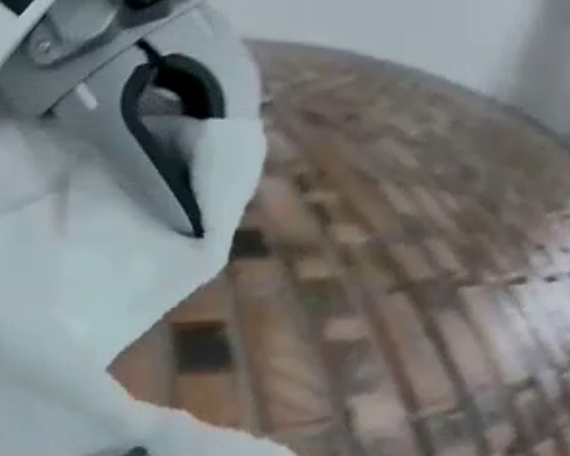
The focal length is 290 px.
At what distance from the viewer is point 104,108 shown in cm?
11.2

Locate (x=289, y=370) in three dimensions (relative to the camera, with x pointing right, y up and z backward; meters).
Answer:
(0.009, -0.105, -0.209)

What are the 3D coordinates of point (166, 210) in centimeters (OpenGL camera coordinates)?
(-6.0, 1.1, -14.6)

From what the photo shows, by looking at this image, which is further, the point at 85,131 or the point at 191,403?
the point at 191,403

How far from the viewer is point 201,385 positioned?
0.18 m

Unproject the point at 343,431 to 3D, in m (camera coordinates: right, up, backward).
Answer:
(0.051, -0.135, -0.181)

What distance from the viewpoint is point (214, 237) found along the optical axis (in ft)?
0.53

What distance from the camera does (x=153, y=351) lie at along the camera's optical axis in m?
0.19

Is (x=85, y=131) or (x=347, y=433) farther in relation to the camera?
(x=347, y=433)

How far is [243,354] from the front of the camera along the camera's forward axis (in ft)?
0.69

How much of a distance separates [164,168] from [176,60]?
52 mm

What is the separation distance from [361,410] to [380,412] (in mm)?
16

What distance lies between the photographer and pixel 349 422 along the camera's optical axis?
18.8 centimetres

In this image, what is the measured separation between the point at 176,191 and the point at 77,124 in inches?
2.27

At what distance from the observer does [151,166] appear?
0.13 metres

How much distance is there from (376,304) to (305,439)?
0.485 feet

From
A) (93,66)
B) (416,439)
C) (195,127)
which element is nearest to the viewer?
(93,66)

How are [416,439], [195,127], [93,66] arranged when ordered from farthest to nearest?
[416,439] > [195,127] > [93,66]

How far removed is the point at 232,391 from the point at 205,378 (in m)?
0.02

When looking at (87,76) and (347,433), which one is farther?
(347,433)

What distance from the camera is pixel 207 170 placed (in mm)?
147

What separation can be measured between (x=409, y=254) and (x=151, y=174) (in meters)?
0.31

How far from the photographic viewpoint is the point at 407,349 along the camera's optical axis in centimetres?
25.3
